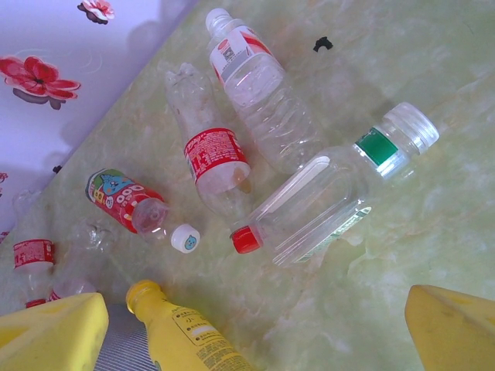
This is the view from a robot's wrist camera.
If you stood in front of the camera looking at it, would the colourful red label located at 114,192 be on your left? no
Which direction, left or right, would the white cap located at 184,239 travel in this view if relocated to the gripper's other side? right
If someone looked at this image through the back of the sheet, on which side of the colourful red label located at 114,192 would they see the red-and-white label located at 215,147, left or right? left
Which of the red-and-white label located at 215,147 or the white cap located at 184,239 leaves more empty space between itself and the top of the image? the white cap
